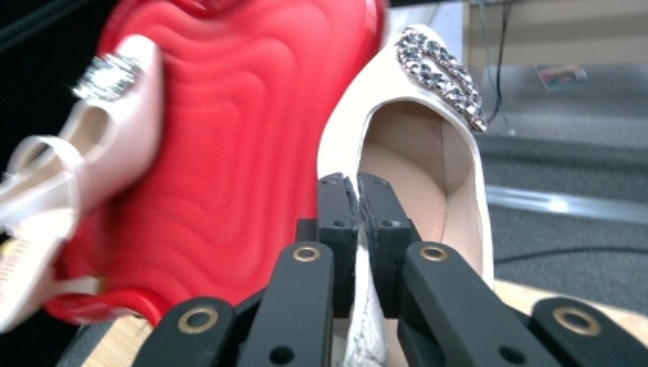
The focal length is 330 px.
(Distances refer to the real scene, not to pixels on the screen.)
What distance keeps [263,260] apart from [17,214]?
0.513ft

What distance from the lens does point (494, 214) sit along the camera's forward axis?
4.171 feet

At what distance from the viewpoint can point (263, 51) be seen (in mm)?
239

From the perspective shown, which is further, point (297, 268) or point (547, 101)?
point (547, 101)

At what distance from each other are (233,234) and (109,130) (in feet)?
0.493

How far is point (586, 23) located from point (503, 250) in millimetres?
818

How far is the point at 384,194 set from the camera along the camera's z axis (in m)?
0.098

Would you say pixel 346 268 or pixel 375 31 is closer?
pixel 346 268

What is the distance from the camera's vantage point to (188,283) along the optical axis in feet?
0.781

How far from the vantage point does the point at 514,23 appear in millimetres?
1193

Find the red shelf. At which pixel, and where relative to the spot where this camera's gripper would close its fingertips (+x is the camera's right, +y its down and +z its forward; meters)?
(230,138), offset (-0.077, -0.042, 0.131)

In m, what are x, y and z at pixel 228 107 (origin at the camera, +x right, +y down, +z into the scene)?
(-0.070, -0.057, 0.248)

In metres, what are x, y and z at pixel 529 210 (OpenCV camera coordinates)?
(0.783, 0.098, 1.245)

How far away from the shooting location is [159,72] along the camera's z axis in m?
0.270

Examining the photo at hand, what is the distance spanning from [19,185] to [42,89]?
896 mm

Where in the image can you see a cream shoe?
[416,153]

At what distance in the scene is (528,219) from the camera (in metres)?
1.223

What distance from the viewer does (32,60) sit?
0.877 m

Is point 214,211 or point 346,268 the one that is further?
point 214,211
